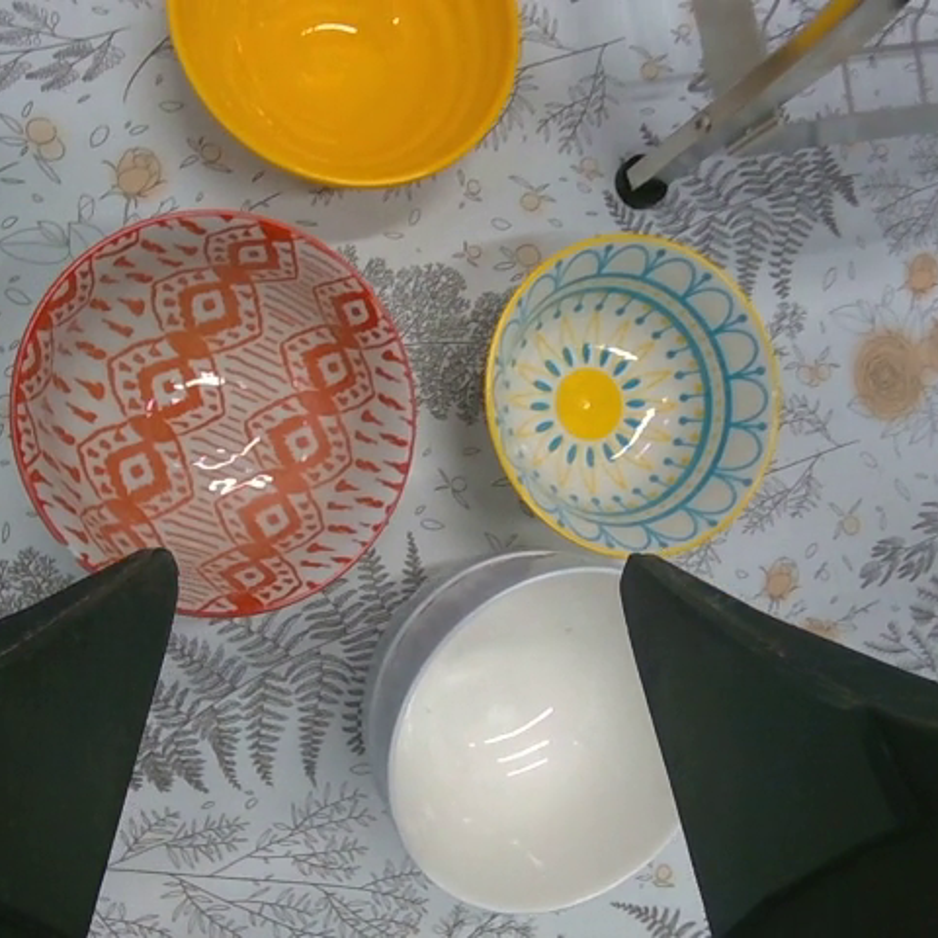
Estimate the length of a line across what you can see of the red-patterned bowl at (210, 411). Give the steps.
Actual size ≈ 11.6 cm
Edge pixels: (30, 325), (400, 495)
Apparent size = sqrt((400 - 30)^2 + (495 - 325)^2) = 407 px
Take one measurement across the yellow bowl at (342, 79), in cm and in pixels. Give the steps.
Actual size ≈ 11.2 cm
Edge pixels: (198, 93), (511, 93)
Apparent size = 511 - 198 = 313 px
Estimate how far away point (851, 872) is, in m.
0.07
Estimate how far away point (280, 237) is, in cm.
22.5
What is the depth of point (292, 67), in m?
0.30
